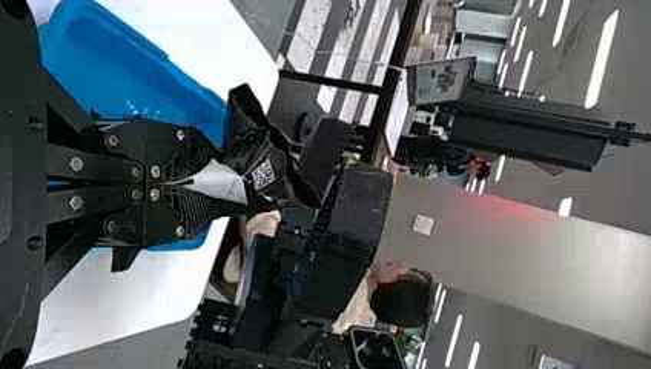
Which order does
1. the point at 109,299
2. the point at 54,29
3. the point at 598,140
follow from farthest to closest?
the point at 598,140
the point at 109,299
the point at 54,29

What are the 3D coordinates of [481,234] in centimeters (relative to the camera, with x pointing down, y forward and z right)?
(33.4, 216.3, 101.5)

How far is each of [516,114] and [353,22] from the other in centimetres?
211.0

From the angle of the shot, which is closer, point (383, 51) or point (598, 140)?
point (598, 140)

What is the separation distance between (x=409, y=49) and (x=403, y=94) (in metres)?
0.159

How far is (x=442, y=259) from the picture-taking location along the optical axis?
2.214m

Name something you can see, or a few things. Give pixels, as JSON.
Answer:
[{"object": "white label", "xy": [264, 176]}]

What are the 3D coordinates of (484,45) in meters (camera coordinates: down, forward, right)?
(-4.110, 9.823, 4.718)

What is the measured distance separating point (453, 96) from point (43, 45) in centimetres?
131.3

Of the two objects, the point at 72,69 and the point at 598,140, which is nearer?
the point at 72,69

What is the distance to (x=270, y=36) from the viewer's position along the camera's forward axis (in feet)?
6.684

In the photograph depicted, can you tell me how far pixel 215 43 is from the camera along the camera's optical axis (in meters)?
0.567

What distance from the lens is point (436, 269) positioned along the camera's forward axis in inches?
87.12

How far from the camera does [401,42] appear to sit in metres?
1.205

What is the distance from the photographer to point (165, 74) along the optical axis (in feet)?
1.379

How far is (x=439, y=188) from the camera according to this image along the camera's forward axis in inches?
91.80

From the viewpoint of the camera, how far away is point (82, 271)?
440 millimetres

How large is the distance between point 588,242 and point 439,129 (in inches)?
272.31
